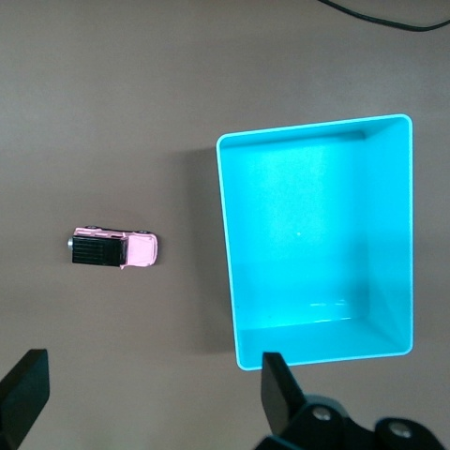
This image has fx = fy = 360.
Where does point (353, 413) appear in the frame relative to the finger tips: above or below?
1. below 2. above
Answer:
1
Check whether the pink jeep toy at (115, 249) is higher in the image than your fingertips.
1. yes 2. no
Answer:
1
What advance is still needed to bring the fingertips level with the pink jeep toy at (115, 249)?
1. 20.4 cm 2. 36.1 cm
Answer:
2
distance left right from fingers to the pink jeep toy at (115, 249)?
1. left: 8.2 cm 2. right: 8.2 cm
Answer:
1
